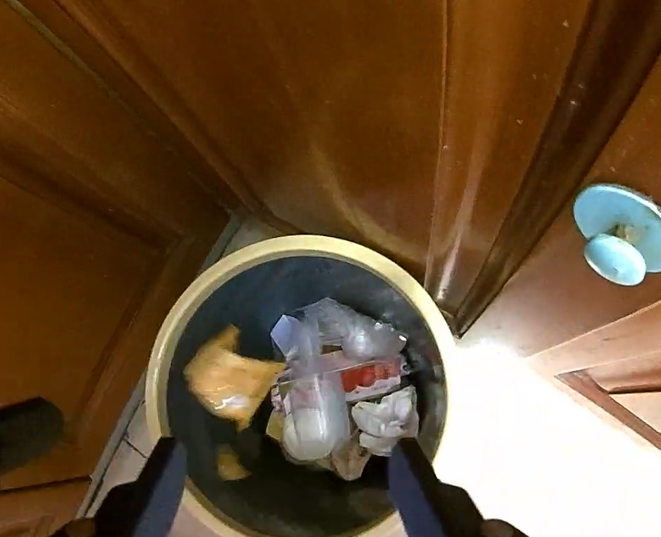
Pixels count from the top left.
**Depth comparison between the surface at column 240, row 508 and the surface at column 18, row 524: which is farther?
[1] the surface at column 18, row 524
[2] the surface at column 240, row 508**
[1]

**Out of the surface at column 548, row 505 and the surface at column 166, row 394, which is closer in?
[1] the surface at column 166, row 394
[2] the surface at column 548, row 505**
[1]

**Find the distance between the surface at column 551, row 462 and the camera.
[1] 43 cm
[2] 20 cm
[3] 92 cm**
[1]

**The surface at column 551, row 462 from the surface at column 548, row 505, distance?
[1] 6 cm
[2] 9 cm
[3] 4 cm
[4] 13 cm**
[1]

